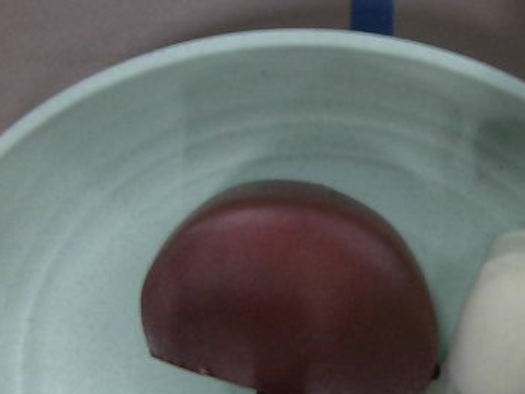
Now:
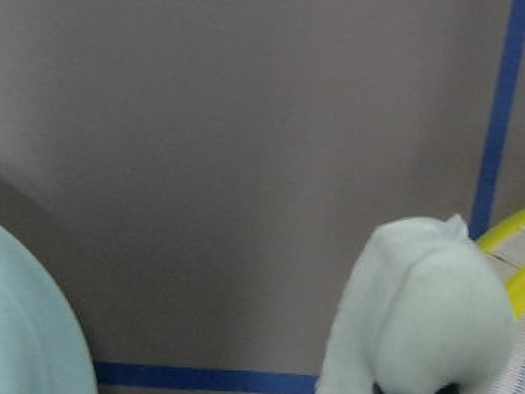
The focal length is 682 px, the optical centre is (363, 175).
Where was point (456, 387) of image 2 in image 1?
on the gripper
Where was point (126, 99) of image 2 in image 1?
out of view
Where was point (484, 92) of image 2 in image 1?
out of view
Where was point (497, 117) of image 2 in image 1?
out of view
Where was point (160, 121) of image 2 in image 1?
out of view
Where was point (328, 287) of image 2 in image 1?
out of view
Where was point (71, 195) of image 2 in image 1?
out of view
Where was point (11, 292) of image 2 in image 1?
out of view
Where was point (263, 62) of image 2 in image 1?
out of view
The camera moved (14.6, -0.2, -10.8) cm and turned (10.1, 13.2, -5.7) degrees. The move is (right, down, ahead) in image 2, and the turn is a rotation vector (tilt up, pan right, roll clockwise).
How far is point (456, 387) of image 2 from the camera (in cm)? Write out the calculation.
In image 1: it moves with the camera, so can't triangulate
Depth ≈ 15.6 cm
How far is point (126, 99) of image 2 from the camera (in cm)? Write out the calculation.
In image 1: out of view, so can't triangulate
Depth ≈ 28.3 cm
